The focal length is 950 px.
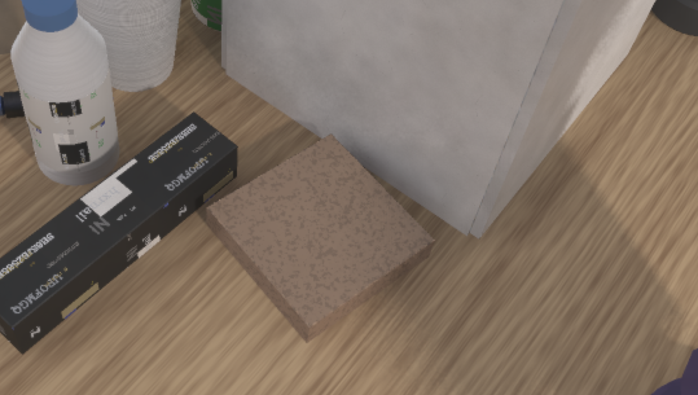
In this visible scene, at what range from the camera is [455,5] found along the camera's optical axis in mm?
527

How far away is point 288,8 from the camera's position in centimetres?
62.2

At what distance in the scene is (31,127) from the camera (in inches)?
24.11

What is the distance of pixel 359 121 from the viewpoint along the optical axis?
2.150 feet

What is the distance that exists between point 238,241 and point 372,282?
9.0 centimetres

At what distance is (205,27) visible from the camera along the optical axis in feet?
2.451

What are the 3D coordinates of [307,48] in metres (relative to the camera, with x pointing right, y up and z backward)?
(-0.028, 0.100, -0.637)

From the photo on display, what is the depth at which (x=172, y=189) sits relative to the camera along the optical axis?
0.614 m

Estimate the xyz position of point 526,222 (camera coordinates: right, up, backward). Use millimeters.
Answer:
(126, -17, -678)

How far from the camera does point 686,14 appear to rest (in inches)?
30.93

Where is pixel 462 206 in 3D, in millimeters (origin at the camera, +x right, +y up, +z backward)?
(77, -6, -646)

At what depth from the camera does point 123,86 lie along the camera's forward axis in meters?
0.697

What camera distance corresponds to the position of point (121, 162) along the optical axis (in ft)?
2.187
